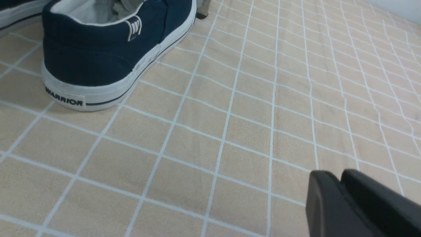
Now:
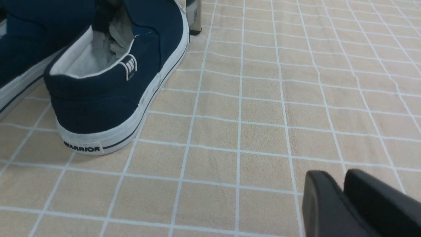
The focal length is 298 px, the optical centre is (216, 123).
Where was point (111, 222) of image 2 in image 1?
[79, 180]
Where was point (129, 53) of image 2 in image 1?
[136, 15]
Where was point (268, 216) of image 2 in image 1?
[240, 208]
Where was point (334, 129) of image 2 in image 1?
[315, 141]
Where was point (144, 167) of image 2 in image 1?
[125, 134]
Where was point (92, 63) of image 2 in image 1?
[93, 16]
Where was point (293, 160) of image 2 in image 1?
[273, 161]
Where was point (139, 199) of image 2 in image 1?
[113, 165]
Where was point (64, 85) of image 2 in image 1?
[64, 26]
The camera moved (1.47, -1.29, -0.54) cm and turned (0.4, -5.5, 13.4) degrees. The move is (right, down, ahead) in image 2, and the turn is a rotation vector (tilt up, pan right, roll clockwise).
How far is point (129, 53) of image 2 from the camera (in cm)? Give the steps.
In image 1: (136, 15)
Lens distortion: small
Corrected for the turn = (136, 15) rotated by (-0.4, 5.5, -13.4) degrees = (144, 38)
Shift in x = 144 - 129 = 15 px
Pixels from centre = 144 - 216 = -72 px
Depth = (focal length * move right - pixels from centre * move ahead) / shift = (298 * 1.47 - (-72) * (-0.54)) / 15 = (438.06 - 38.88) / 15 = 399.18 / 15 = 26.6 cm
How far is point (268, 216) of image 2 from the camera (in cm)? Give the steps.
In image 1: (240, 208)
Lens distortion: small
Corrected for the turn = (240, 208) rotated by (-0.4, 5.5, -13.4) degrees = (289, 200)
Shift in x = 289 - 268 = 21 px
Pixels from centre = 289 - 216 = 73 px
Depth = (focal length * move right - pixels from centre * move ahead) / shift = (298 * 1.47 - 73 * (-0.54)) / 21 = (438.06 - (-39.42)) / 21 = 477.48 / 21 = 22.7 cm
